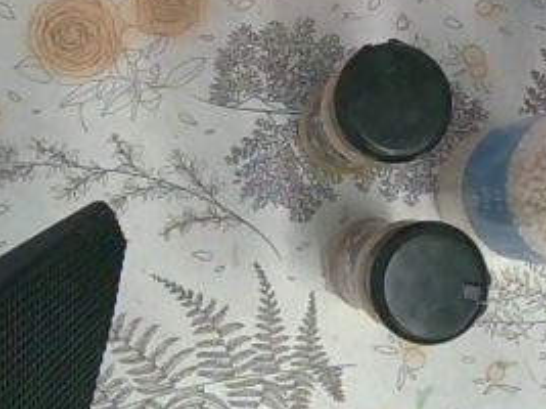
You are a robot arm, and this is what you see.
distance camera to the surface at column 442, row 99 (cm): 29.3
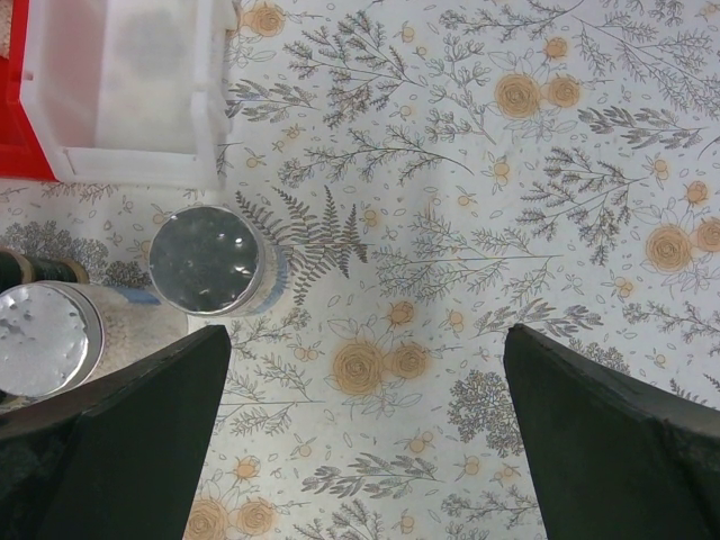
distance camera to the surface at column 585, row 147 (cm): 41.2
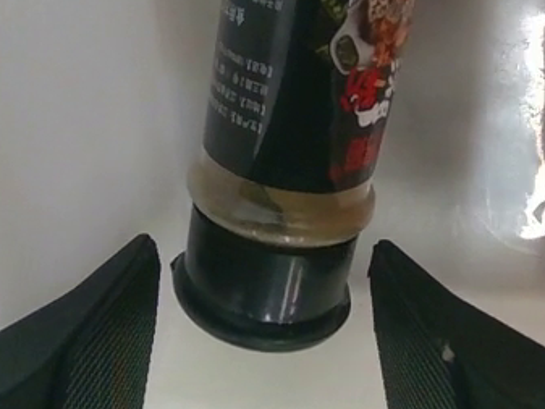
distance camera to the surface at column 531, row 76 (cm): 15.1
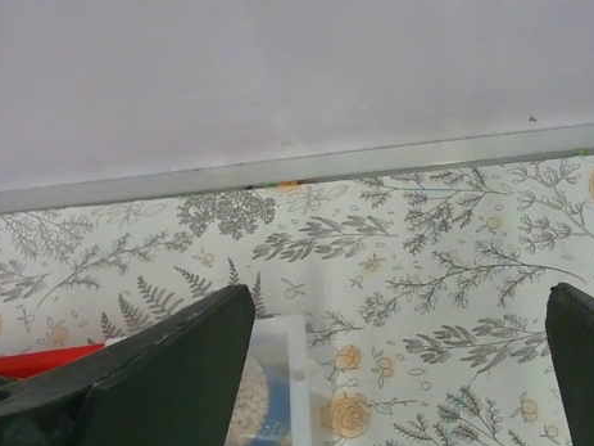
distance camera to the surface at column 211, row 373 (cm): 12.4
